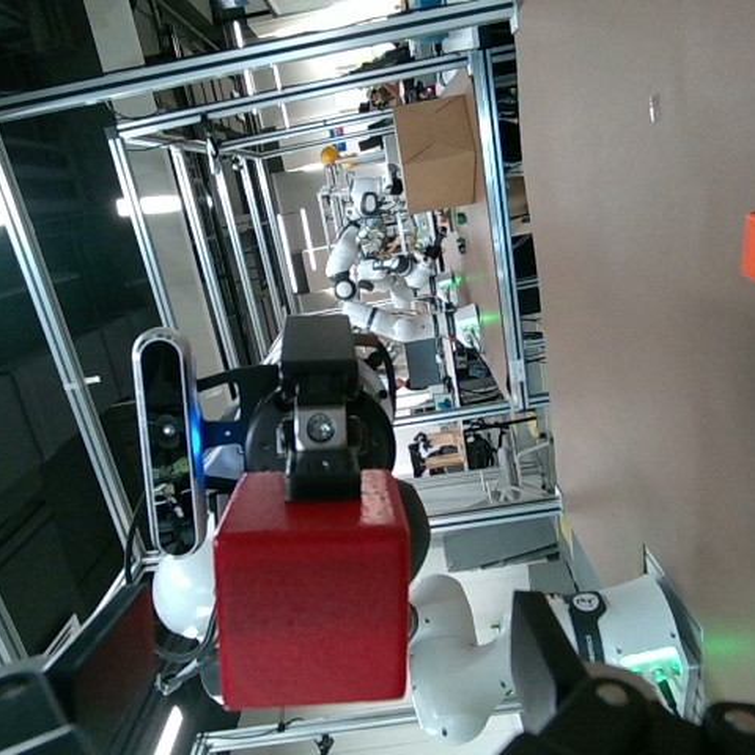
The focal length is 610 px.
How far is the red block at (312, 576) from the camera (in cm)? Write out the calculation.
True size ≈ 6.1 cm
Edges: (309, 503), (318, 703)
Size in pixels = √((318 − 309)² + (703 − 503)²) = 200 px
Distance from the camera = focal length × true size ÷ size in pixels = 610 × 6.1 ÷ 200 = 18.6 cm
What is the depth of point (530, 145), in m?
1.273
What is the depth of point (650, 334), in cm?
79.8
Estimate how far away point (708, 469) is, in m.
0.695
